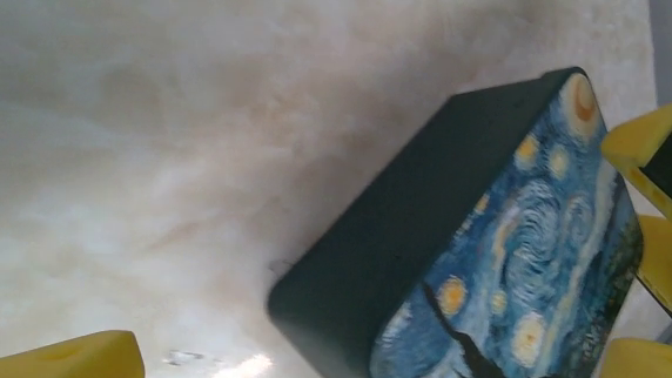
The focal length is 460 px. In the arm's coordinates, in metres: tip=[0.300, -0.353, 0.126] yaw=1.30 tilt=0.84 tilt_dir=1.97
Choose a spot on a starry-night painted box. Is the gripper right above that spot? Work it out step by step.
Starry-night painted box: pixel (455, 303)
Going straight down, the gripper lands at: (185, 283)
Gap right in the picture: about 0.065 m
Gap up in the picture: about -0.003 m
Picture right, in the arm's axes = (cos(yaw), sin(yaw)) = (cos(1.30), sin(1.30)) = (0.267, 0.964)
Picture up, in the arm's axes = (-sin(yaw), cos(yaw)) = (-0.964, 0.267)
Move = gap right * picture right + gap up * picture up = 0.065 * (0.267, 0.964) + (-0.003) * (-0.964, 0.267) = (0.020, 0.062) m
New position = tip + move = (0.300, -0.353) + (0.020, 0.062) = (0.320, -0.291) m
Distance to move = sqrt(0.020^2 + 0.062^2) = 0.065 m
Lined up (within 0.02 m)? 0.065 >= 0.02, so no
